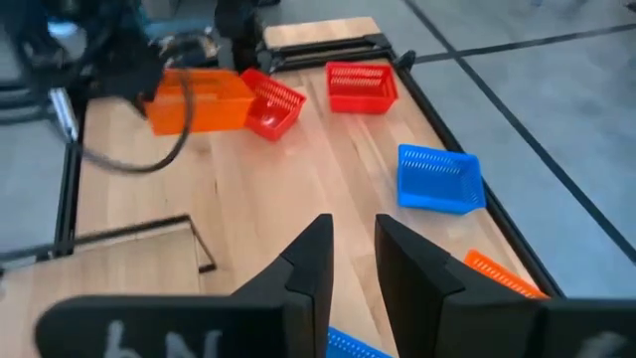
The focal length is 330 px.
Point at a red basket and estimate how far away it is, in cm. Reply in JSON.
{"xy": [361, 85], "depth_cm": 75.6}
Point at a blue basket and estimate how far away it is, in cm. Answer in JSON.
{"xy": [440, 185], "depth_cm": 64.0}
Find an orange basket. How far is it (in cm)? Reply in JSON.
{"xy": [482, 260], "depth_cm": 51.7}
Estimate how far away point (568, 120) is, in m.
1.935
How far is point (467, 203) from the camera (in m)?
0.578
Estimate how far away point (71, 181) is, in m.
0.564
